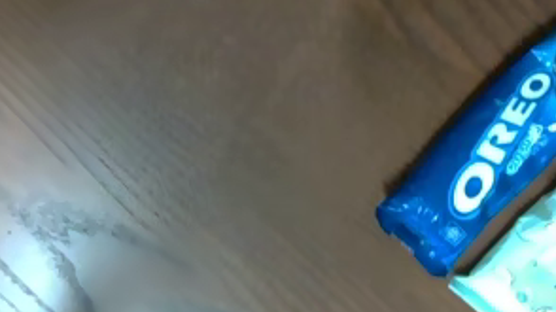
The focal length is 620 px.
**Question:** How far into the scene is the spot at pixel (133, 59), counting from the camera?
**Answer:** 0.355 meters.

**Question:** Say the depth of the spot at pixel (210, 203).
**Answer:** 0.365 meters.

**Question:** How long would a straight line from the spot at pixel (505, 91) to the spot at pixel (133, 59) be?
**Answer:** 0.208 meters.

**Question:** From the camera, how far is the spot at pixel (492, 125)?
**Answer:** 0.346 meters.

